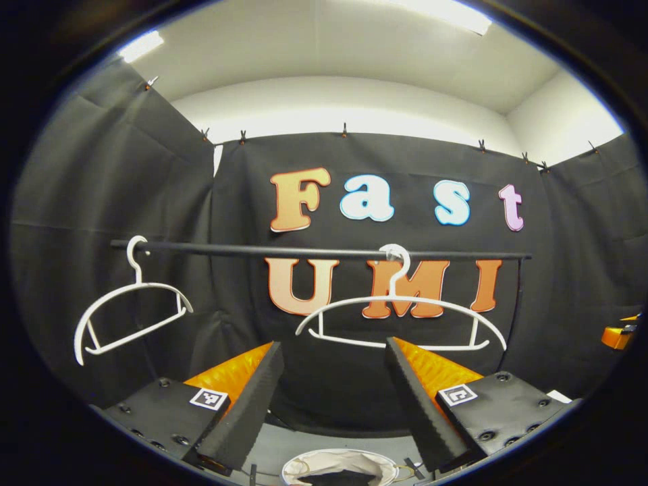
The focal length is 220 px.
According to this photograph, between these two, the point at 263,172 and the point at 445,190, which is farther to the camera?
the point at 263,172

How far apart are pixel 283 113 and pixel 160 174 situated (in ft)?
3.855

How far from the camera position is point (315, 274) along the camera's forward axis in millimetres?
909

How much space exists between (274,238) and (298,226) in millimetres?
130

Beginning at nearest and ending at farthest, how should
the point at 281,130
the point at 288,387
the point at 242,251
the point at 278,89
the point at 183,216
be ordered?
the point at 242,251 < the point at 183,216 < the point at 288,387 < the point at 281,130 < the point at 278,89

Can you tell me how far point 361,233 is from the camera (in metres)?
0.923

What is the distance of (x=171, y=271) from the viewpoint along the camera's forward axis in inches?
28.24

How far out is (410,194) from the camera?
0.919m

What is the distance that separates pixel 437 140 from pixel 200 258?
1392 mm

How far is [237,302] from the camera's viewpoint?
3.157ft

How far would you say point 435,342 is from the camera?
2.651 ft

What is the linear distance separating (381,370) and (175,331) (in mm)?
958

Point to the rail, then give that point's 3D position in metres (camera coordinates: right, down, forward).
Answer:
(318, 252), at (-0.008, 0.015, 0.315)

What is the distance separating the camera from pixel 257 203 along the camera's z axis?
99.4cm

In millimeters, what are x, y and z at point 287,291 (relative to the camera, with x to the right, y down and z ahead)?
(-162, 246, 926)

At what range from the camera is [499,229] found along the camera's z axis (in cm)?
83.1

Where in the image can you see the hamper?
(339, 468)

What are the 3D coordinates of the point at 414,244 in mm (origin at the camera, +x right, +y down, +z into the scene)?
(394, 4, 887)

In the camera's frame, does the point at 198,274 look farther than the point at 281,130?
No
